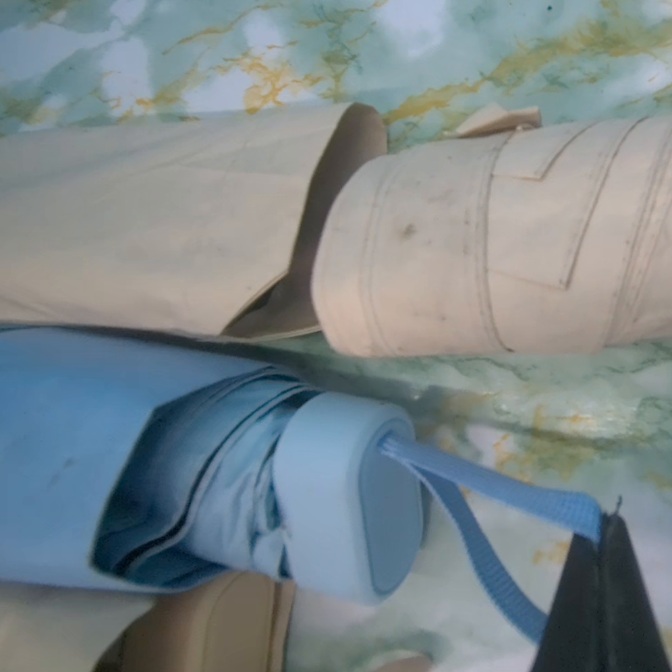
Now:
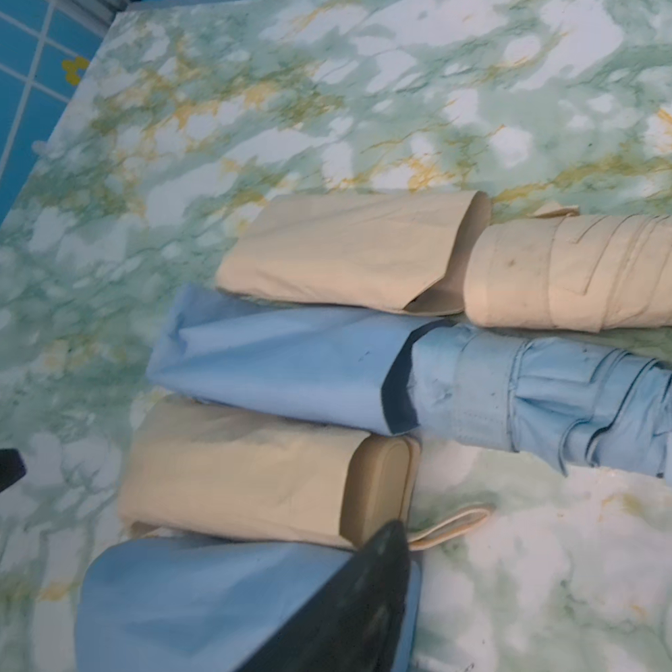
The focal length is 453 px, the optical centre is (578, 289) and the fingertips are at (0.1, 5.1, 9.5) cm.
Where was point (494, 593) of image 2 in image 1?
out of view
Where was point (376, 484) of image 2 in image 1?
[196, 663]
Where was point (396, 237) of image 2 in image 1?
[200, 199]
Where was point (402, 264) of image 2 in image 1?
[210, 252]
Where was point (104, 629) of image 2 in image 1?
out of view
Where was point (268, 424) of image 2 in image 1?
out of view
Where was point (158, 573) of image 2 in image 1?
out of view
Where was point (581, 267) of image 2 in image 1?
[556, 230]
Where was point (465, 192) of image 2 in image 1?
[333, 107]
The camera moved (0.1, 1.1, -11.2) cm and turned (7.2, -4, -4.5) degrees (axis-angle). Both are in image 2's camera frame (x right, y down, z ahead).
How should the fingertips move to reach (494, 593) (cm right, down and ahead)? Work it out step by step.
Same point in image 1: out of view, so can't triangulate
Depth ≈ 22.1 cm
Right of the camera ≈ -4.1 cm
Down from the camera ≈ 13.9 cm
Offset = (right, down, depth) - fingertips = (-4.1, 13.9, 22.1) - (0.1, 5.1, 9.5) = (-4.2, 8.8, 12.6) cm
Between the fingers? no
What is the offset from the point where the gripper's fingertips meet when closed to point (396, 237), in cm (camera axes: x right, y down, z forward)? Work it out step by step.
Same point in image 1: (200, 199)
Lens distortion: small
Without the rotation = (200, 199) rotated by (-7.2, 4, 4.5) degrees = (263, 234)
Disparity in x = 263 - 396 = -133 px
Pixels from centre = 263 - 578 = -315 px
Depth = (focal length * move right - pixels from centre * move ahead) / disparity = (453 * 0.1 - (-315) * (-11.2)) / (-133) = (45.3 - 3528) / (-133) = -3482.7 / (-133) = 26.2 cm
Right of the camera ≈ -10.6 cm
Down from the camera ≈ -2.8 cm
Offset = (right, down, depth) - fingertips = (-10.6, -2.8, 26.2) - (0.1, 5.1, 9.5) = (-10.7, -7.9, 16.7) cm
Between the fingers? no
